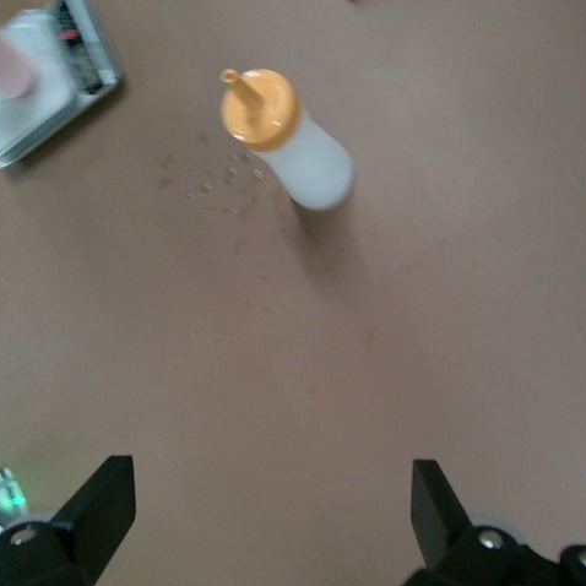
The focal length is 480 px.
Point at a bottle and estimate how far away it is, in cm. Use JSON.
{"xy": [262, 113], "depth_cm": 32.4}
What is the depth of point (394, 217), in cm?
45.6
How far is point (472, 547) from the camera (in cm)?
10.2
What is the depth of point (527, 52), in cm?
43.0
